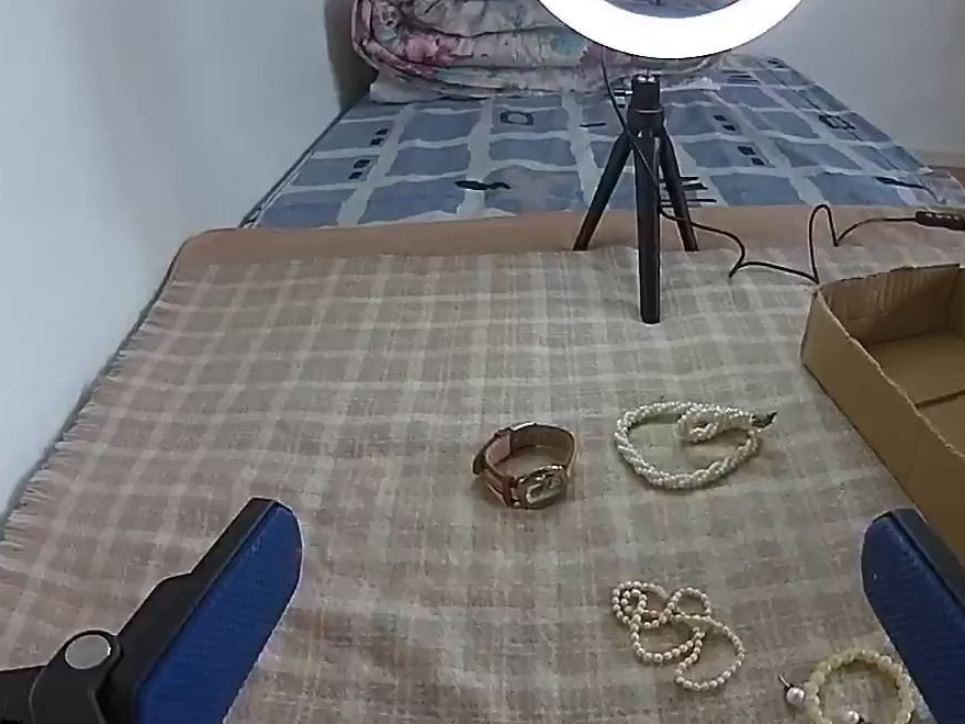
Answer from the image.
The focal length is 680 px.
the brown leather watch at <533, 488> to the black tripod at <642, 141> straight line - 31.2 centimeters
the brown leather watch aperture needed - 6.2 centimeters
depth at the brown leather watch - 38.9 centimeters
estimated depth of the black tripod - 55.9 centimeters
